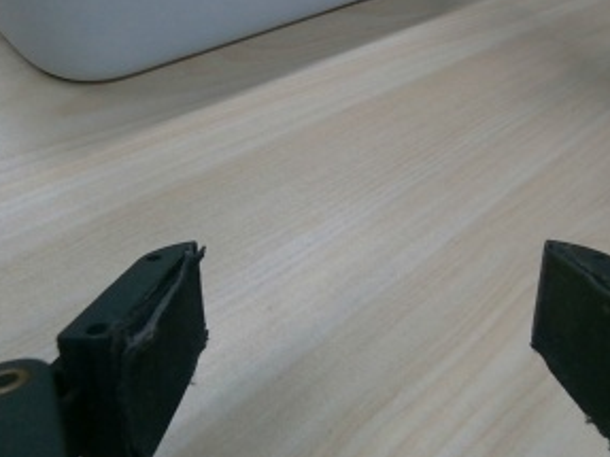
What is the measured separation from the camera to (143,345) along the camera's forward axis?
7.1cm

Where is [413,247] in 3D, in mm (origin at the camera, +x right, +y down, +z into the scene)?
(44, 8, 183)

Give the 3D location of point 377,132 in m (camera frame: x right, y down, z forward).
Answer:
(0.035, -0.045, 0.219)

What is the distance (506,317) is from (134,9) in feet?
0.602

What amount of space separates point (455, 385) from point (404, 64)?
0.584 feet

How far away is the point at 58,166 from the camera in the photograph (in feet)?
0.563

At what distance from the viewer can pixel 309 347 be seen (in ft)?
0.495

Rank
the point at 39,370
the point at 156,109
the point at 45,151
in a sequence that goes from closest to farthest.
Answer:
the point at 39,370, the point at 45,151, the point at 156,109

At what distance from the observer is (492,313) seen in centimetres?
17.3

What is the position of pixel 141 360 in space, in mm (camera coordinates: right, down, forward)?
(-24, 20, 71)

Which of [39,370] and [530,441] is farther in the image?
[530,441]

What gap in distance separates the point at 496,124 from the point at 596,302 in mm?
190

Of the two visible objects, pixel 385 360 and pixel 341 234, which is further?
pixel 341 234

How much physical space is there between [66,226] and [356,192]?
0.354 feet

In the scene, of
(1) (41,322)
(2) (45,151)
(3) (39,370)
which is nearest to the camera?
(3) (39,370)

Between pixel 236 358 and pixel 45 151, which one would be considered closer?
pixel 236 358

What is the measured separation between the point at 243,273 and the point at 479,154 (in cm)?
13.6

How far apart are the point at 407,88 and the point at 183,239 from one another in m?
0.148

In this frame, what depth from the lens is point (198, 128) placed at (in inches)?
7.74

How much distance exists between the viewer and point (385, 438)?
139mm

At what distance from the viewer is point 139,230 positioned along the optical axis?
164mm

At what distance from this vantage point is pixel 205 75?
0.710 ft

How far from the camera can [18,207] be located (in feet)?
0.523
